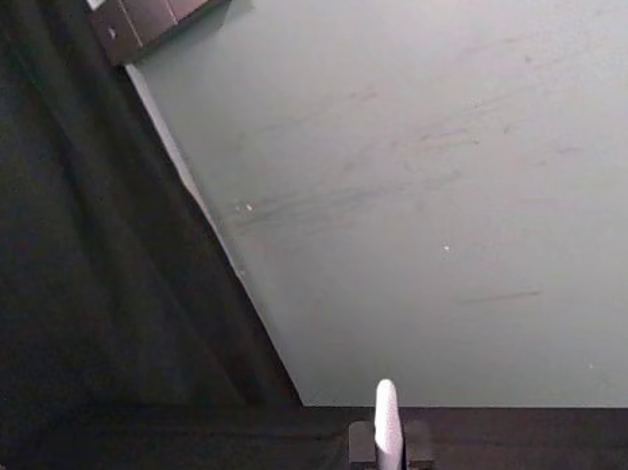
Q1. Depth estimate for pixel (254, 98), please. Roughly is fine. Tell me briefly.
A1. Estimated at 82cm.

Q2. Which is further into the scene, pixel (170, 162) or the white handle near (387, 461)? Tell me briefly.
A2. Pixel (170, 162) is further away.

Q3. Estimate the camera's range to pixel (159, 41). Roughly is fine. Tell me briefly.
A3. Somewhere near 84cm.

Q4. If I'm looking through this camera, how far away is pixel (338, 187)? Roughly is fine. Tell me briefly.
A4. Roughly 81cm.

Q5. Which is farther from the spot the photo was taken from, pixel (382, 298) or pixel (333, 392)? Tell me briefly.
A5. It's pixel (333, 392).

